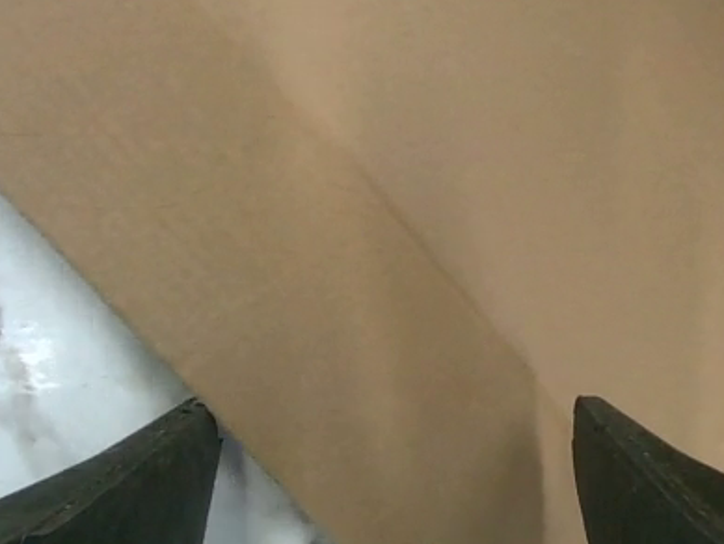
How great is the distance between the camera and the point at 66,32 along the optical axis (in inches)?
6.28

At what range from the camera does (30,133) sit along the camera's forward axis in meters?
0.158

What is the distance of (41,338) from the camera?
0.158 meters

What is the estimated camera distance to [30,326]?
157 millimetres

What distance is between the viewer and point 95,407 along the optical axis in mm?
159

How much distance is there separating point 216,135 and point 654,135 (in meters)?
0.105

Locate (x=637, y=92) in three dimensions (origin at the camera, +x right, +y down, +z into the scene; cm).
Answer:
(6.8, -4.5, 17.8)

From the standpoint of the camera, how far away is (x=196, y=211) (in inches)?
6.39

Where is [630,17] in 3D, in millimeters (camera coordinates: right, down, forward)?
(66, -63, 179)

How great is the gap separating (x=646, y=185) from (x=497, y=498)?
8.5 cm

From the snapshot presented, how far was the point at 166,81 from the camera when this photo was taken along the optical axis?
162 millimetres

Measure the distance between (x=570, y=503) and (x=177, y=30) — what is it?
0.464 ft

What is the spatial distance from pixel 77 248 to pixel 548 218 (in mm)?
105

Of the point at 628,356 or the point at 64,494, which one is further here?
the point at 628,356

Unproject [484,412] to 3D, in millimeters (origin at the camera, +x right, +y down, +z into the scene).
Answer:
(29, 33, 170)

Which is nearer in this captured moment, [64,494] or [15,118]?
[64,494]

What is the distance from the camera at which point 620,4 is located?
178 mm

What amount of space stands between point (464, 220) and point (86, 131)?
0.084 metres

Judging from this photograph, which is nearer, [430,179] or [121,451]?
[121,451]

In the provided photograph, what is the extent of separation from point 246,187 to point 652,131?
100 mm

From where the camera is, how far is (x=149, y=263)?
16.0cm
